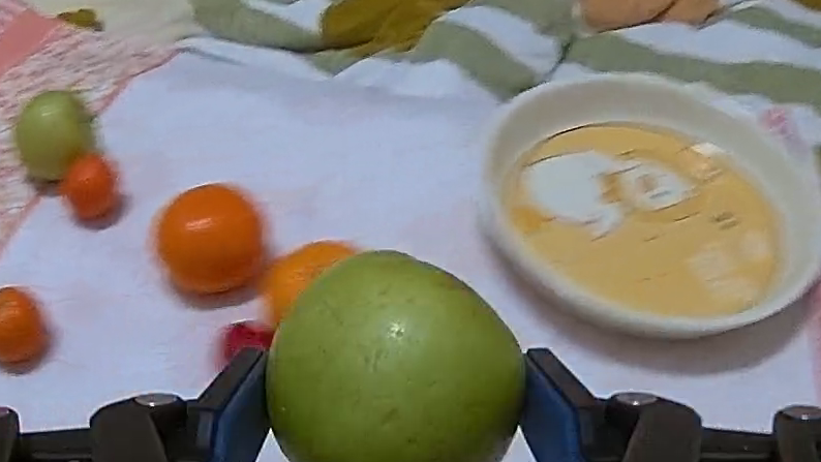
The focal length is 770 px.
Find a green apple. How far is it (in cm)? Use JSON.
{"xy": [393, 380], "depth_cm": 11.7}
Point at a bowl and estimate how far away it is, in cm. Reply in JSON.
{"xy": [810, 208], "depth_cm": 38.9}
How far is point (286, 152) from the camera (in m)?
0.467
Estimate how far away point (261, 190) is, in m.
0.441
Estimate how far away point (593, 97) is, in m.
0.471
